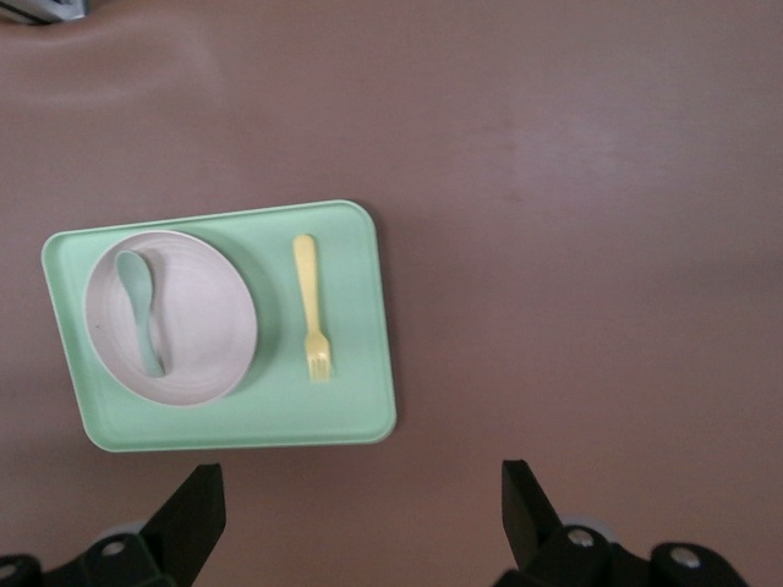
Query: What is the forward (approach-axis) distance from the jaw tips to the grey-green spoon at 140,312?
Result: 36.0 centimeters
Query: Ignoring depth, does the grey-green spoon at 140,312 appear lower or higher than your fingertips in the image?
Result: higher
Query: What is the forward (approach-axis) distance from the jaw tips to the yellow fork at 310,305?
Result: 34.6 centimeters
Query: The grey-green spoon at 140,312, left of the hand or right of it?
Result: left
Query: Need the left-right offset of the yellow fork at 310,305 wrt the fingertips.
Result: left 7.6 centimeters
